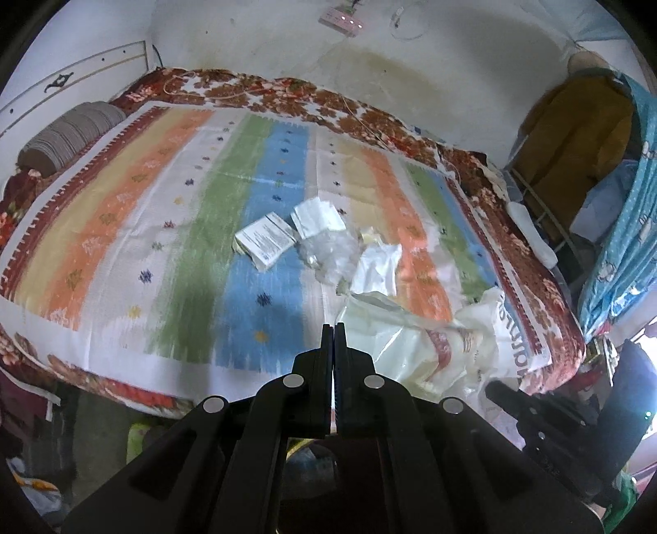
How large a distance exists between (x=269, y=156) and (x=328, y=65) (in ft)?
2.340

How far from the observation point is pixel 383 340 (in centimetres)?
14.1

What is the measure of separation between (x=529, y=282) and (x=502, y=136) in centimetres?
92.7

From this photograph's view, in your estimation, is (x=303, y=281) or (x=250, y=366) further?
(x=303, y=281)

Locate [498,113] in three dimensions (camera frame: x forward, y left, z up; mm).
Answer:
(945, -902, 862)

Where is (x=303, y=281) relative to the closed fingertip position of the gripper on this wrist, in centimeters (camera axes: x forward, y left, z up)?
(26.7, 4.5, 1.9)

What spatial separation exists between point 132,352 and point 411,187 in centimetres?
84.5

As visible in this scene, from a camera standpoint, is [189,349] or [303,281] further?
[303,281]

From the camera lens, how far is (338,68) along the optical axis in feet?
2.886

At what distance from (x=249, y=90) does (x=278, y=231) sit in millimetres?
842

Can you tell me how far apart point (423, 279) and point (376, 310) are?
397 mm

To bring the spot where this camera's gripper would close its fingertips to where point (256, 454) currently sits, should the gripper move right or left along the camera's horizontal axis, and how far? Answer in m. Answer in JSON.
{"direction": "left", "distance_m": 0.018}

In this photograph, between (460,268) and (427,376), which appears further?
(460,268)

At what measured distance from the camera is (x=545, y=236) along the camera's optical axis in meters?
0.916

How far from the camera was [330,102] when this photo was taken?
3.103ft

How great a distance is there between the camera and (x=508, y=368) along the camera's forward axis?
0.506 ft

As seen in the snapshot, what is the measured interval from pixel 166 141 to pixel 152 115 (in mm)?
248

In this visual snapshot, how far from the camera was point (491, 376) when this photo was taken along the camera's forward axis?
6.33 inches

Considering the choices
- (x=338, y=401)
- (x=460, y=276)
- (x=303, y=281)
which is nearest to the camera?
(x=338, y=401)

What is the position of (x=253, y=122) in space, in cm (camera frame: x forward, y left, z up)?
(68.5, 25.6, 48.2)

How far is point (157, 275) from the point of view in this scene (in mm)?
305

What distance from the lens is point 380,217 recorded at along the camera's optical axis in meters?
0.574

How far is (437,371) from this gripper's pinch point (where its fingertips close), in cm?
7.3

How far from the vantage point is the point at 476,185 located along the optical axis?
104.6 centimetres

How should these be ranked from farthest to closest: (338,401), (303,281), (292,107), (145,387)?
(292,107) > (303,281) > (145,387) > (338,401)

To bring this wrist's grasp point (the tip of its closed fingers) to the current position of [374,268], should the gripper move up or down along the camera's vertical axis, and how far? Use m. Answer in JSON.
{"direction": "up", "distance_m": 0.040}

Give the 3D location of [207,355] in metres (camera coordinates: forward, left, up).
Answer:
(0.274, 0.154, -0.103)
